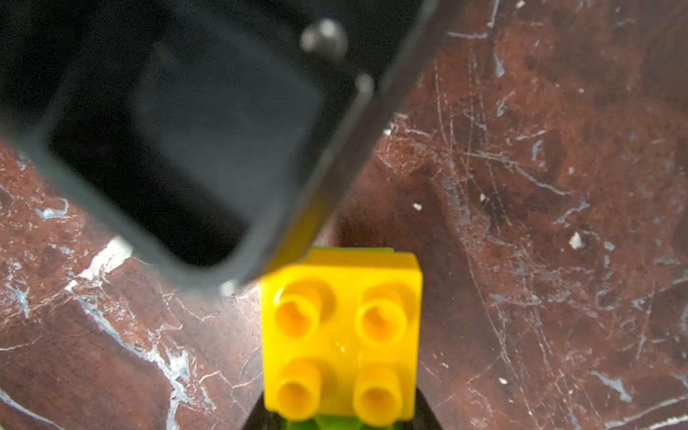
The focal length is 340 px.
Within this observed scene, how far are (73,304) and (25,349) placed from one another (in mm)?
38

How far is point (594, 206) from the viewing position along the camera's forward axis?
0.137 m

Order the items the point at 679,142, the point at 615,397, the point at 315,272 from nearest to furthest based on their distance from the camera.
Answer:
the point at 315,272 → the point at 679,142 → the point at 615,397

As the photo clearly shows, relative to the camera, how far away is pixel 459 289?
14.8cm

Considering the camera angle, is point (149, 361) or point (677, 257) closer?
point (677, 257)

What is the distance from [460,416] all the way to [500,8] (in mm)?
162

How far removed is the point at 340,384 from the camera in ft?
0.258

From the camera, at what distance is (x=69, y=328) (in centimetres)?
16.4

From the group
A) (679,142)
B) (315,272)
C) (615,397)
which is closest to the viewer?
(315,272)

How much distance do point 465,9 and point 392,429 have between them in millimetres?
127

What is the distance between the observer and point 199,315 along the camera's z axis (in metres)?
0.158

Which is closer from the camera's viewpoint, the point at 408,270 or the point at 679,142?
the point at 408,270

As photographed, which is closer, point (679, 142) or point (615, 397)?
point (679, 142)

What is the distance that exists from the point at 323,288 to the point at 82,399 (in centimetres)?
17.7

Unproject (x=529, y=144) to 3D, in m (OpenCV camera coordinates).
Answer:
(0.071, -0.025, 0.132)

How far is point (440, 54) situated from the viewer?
0.127 metres

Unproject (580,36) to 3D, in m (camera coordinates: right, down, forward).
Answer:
(0.085, -0.060, 0.123)

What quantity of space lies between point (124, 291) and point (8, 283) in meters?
0.058

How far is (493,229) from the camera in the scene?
5.55 inches

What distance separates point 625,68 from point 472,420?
0.490 ft

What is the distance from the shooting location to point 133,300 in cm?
15.9

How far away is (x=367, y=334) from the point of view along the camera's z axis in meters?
0.074

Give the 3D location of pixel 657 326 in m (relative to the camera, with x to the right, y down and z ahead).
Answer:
(0.131, 0.043, 0.147)
